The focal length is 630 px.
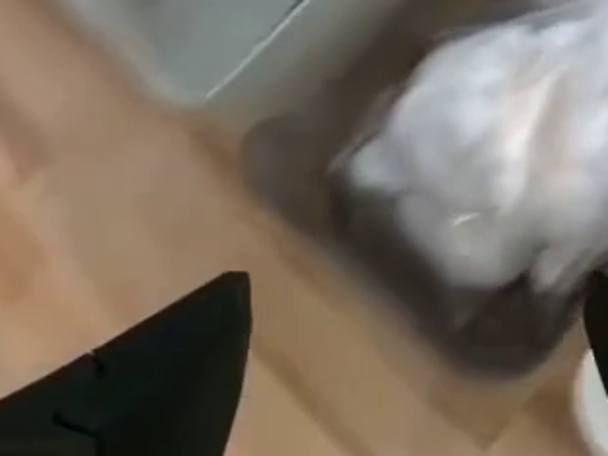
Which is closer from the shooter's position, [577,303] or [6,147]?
[577,303]

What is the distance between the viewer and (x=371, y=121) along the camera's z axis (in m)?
0.296

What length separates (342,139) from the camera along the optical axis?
30.1 cm

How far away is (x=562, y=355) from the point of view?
26.9 centimetres

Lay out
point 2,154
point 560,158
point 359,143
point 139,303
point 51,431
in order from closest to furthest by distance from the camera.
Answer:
point 51,431, point 560,158, point 359,143, point 139,303, point 2,154

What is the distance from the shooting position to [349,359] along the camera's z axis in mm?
301

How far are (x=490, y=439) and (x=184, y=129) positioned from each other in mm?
225

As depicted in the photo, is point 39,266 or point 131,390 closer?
point 131,390

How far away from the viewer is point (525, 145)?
0.221 metres

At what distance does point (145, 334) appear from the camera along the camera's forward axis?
0.083m

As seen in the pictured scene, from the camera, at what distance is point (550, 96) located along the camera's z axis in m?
0.224

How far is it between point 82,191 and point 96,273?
0.049m

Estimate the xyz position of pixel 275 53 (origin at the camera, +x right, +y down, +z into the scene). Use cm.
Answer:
(-1.1, -7.2, 26.3)

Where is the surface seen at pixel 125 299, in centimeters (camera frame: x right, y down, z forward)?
(-9.2, 3.7, 34.8)

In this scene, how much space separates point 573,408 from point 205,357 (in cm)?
22.6

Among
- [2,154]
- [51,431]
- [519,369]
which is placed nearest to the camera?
[51,431]

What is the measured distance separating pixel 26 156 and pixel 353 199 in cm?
20.8

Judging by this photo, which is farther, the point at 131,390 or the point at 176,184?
the point at 176,184

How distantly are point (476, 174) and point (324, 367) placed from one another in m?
0.126

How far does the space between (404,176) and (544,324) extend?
0.284ft

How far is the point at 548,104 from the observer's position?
223mm

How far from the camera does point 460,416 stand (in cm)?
27.8

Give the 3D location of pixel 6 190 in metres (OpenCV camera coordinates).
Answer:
(-0.172, -0.023, 0.391)
